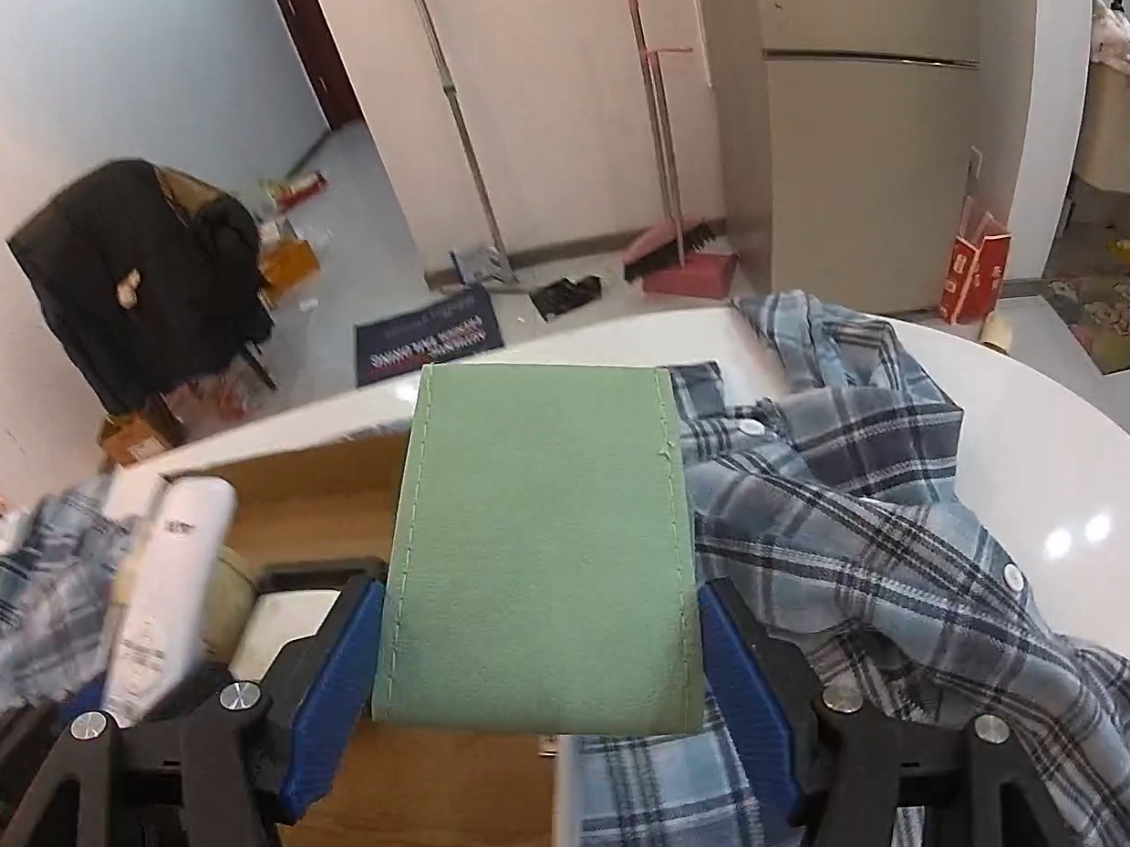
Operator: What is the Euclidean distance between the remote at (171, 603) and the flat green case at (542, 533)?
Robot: Around 13.3 cm, point to point.
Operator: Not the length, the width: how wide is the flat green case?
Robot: Probably around 6.8 cm.
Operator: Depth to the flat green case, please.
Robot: Somewhere near 12.5 cm.
